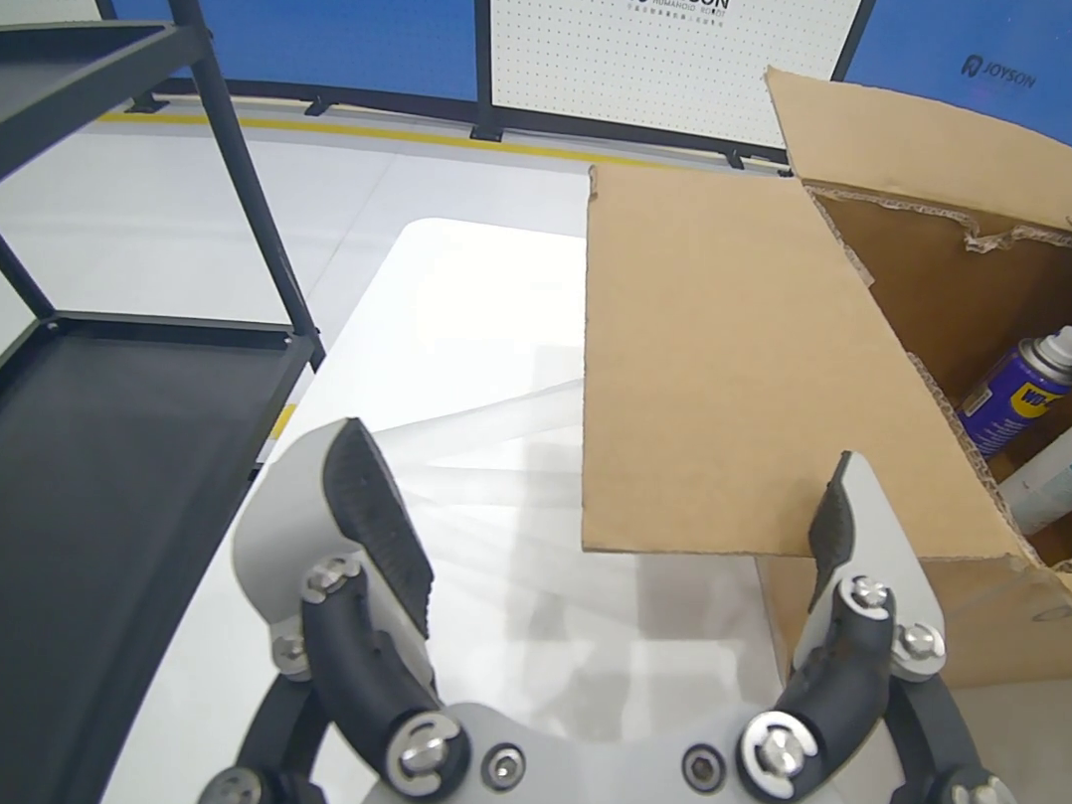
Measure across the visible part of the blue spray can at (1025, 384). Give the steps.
True span ≈ 4.5 cm
Opposite edges: (1001, 358), (1048, 410)
Span in pixels = √((1048 - 1001)² + (410 - 358)²) = 70 px
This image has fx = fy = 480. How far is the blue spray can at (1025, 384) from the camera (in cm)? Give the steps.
Depth = focal length · true span / span in pixels = 480 · 4.5 / 70 = 30.9 cm
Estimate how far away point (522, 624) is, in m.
0.248
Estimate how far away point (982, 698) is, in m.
0.246
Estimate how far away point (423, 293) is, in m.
0.411
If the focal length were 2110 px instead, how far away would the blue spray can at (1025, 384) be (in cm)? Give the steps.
Depth = focal length · true span / span in pixels = 2110 · 4.5 / 70 = 135.6 cm
